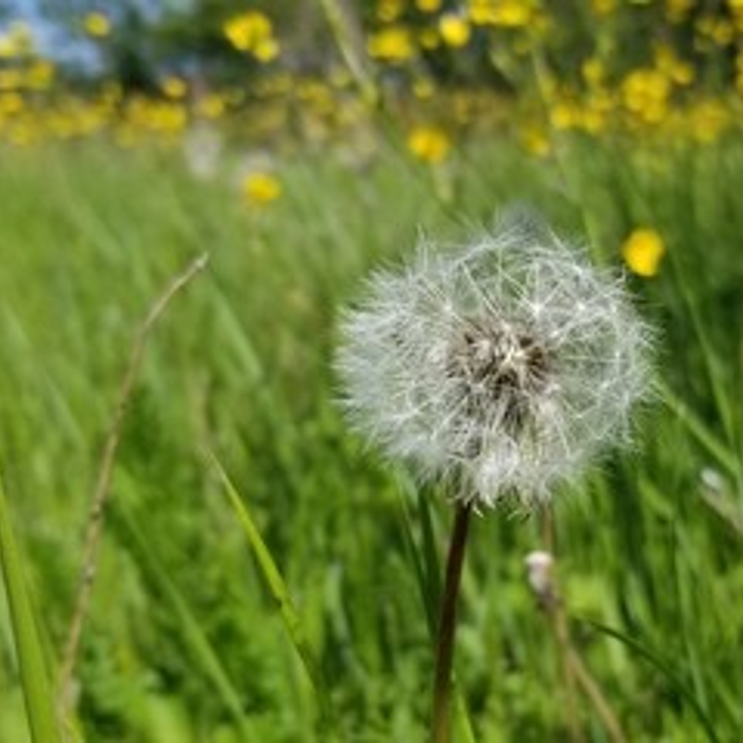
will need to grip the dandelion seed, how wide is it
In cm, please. 4.5
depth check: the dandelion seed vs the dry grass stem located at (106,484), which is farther dry grass stem
